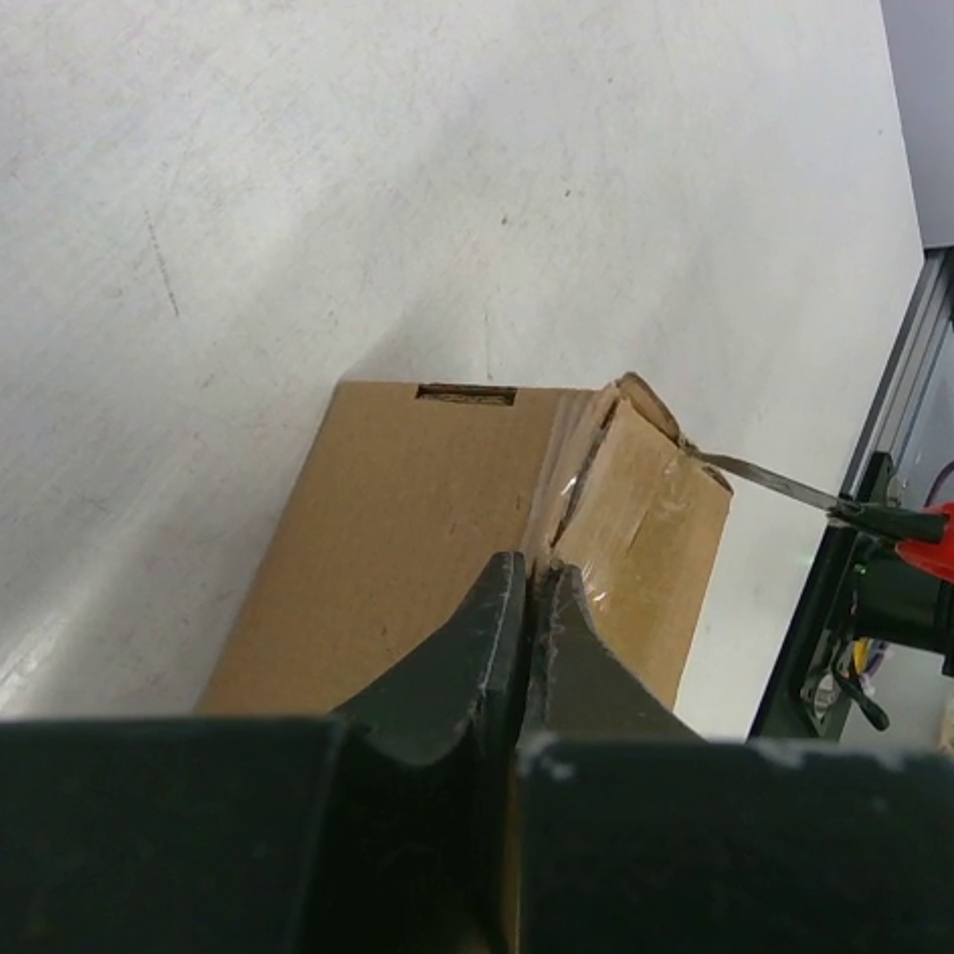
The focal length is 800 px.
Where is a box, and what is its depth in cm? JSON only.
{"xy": [427, 478], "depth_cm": 17.0}
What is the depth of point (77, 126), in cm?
15.1
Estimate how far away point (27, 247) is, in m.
0.147
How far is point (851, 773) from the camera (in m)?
0.032
